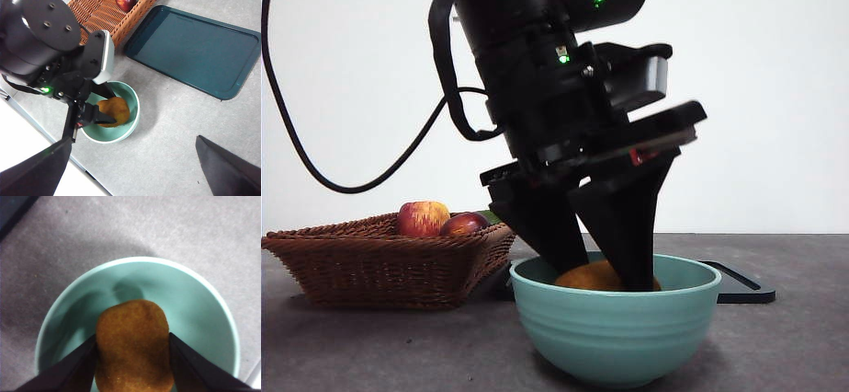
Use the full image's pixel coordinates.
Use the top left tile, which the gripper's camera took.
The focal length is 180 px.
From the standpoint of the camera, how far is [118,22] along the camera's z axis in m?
0.483

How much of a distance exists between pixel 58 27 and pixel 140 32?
12.37 inches

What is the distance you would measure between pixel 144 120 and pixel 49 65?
21.6 cm

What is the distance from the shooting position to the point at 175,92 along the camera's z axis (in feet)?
1.229

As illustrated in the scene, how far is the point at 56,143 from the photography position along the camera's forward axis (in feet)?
0.358

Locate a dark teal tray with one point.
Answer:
(191, 49)

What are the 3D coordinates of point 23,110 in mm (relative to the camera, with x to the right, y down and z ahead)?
(-280, 32, 468)

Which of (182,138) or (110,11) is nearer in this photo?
(182,138)

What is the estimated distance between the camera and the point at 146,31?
1.489ft

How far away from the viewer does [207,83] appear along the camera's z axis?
0.360 meters

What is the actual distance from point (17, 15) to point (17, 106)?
398 mm

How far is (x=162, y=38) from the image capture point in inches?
17.06

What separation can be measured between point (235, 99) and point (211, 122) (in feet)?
0.204

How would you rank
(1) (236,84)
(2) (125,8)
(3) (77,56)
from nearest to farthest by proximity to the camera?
(3) (77,56) → (1) (236,84) → (2) (125,8)

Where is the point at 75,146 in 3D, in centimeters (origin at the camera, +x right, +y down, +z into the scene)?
(-12.3, 10.2, 38.9)

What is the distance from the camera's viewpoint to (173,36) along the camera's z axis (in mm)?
426

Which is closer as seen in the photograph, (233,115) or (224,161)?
(224,161)

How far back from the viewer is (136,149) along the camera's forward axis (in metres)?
0.351
